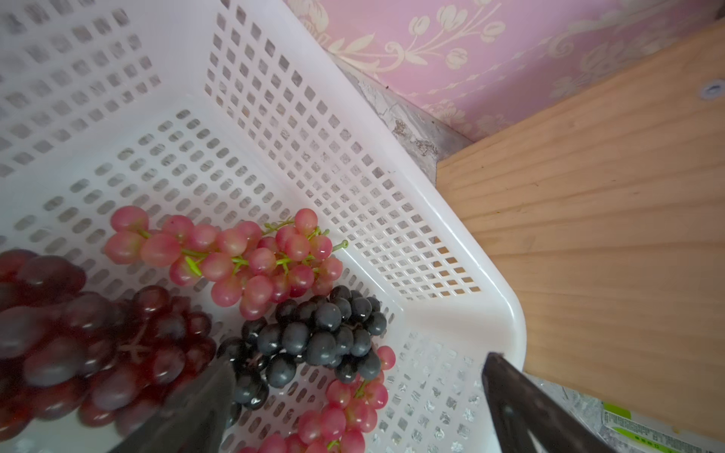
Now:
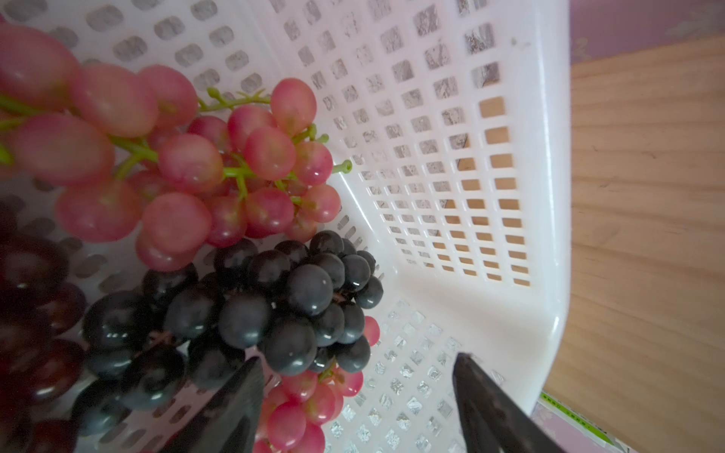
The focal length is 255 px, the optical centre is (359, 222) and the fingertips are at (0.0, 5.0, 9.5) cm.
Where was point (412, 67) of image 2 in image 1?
[358, 187]
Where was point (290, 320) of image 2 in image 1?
[318, 333]
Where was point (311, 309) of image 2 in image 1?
[329, 326]
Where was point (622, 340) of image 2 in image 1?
[560, 314]
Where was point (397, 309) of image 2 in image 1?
[410, 340]
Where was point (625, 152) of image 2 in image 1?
[522, 186]
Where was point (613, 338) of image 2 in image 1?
[555, 314]
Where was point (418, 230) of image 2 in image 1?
[402, 273]
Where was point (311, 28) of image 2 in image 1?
[308, 182]
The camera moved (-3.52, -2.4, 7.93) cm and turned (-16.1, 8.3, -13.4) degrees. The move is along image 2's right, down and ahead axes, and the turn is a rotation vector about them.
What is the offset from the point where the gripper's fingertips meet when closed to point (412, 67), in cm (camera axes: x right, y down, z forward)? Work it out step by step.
Match in image 1: (358, 187)
Lens distortion: small
Corrected for the turn = (358, 187) rotated by (16.1, -8.3, 13.4) degrees = (337, 105)
Shift in x = 337 - 412 = -75 px
Pixels from centre = 337 - 359 = -22 px
Depth = (focal length × move right - pixels from centre × move ahead) / shift = (255 × (-3.52) - (-22) × 7.93) / (-75) = (-897.6 - (-174.46)) / (-75) = -723.14 / (-75) = 9.6 cm
Right of the camera ≈ 2.0 cm
Down from the camera ≈ -5.5 cm
Offset = (right, down, depth) - fingertips = (2.0, -5.5, 9.6) - (0.0, 5.0, 9.5) = (2.0, -10.5, 0.1) cm
Is that point where the fingertips would close? no
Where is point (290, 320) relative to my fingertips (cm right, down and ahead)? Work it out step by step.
Match in image 1: (318, 333)
Lens distortion: small
Corrected for the turn = (318, 333) rotated by (16.1, -8.3, 13.4) degrees = (267, 242)
Shift in y = 242 - 320 = -78 px
Pixels from centre = 242 - 222 = 20 px
Depth = (focal length × move down - pixels from centre × move ahead) / shift = (255 × (-2.4) - 20 × 7.93) / (-78) = (-612 - 158.6) / (-78) = -770.6 / (-78) = 9.9 cm
Right of the camera ≈ -2.7 cm
Down from the camera ≈ 3.5 cm
Offset = (right, down, depth) - fingertips = (-2.7, 3.5, 9.9) - (0.0, 5.0, 9.5) = (-2.7, -1.5, 0.4) cm
Is that point where the fingertips would close? maybe
